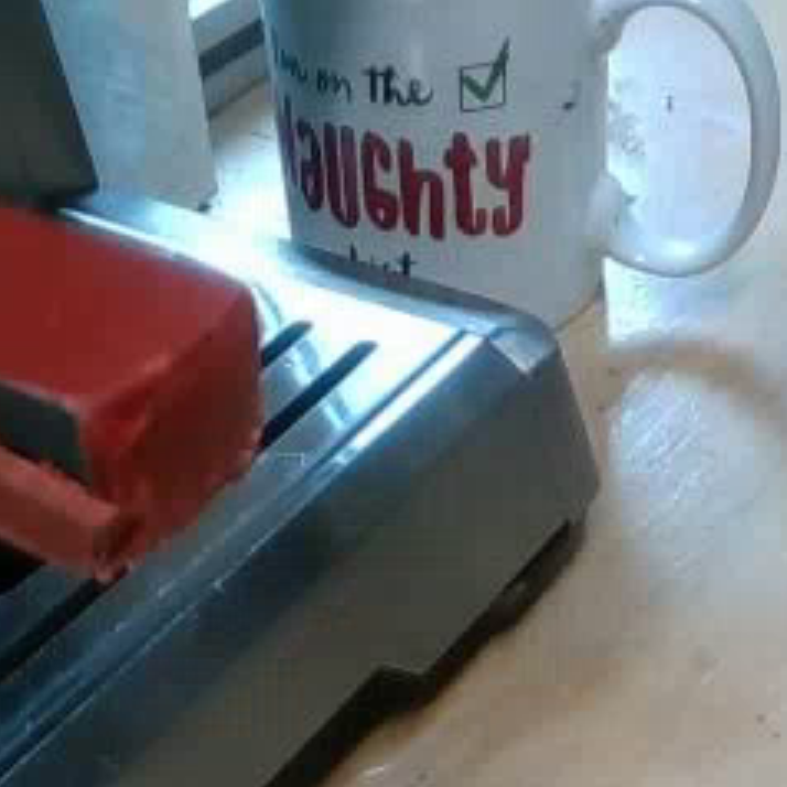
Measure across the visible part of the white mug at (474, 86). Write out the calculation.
Physical size ≈ 11.5 cm
Endpoints: (276, 110), (768, 52)
Apparent size = √((768 − 276)² + (110 − 52)²) = 495 px
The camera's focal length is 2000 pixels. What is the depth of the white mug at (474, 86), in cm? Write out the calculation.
Distance from the camera = focal length × physical size / apparent size = 2000 × 11.5 / 495 = 46.5 cm
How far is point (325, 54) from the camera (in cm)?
44.9
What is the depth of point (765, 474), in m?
0.455
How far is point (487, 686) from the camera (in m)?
0.406
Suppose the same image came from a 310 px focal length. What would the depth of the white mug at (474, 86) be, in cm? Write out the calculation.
Distance from the camera = focal length × physical size / apparent size = 310 × 11.5 / 495 = 7.2 cm
